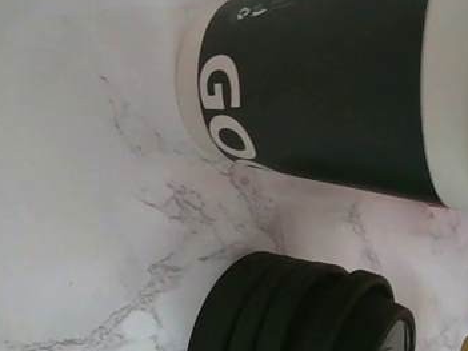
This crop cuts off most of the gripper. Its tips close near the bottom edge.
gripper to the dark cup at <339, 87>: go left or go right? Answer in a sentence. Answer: Relative to the end effector, the dark cup at <339, 87> falls on the right.
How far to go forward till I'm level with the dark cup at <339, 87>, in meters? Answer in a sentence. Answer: The forward offset of the dark cup at <339, 87> from the gripper's fingertips along the gripper's pointing direction is 0.067m.
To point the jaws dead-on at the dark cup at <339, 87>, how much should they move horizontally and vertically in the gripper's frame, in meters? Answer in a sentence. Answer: The in-plane displacement from the gripper axis to the dark cup at <339, 87> amounts to 0.034m right and 0.025m up.
